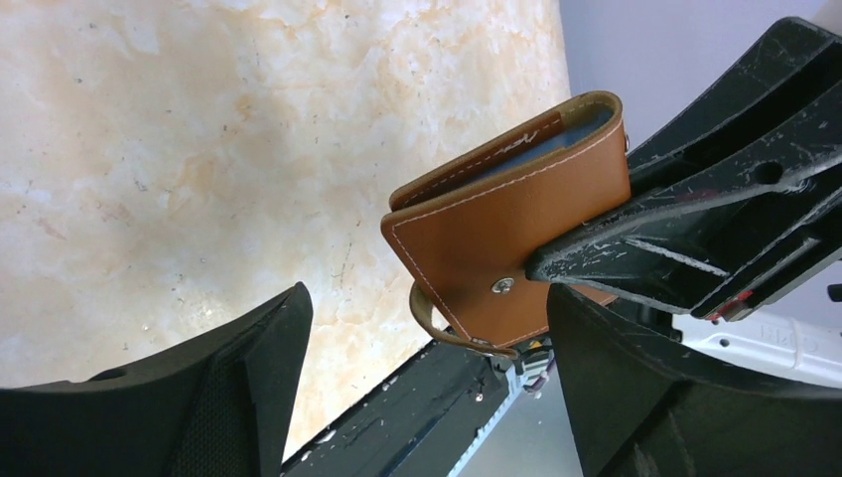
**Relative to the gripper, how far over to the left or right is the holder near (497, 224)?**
Right 0.9 in.

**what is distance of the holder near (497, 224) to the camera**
5.3 in.

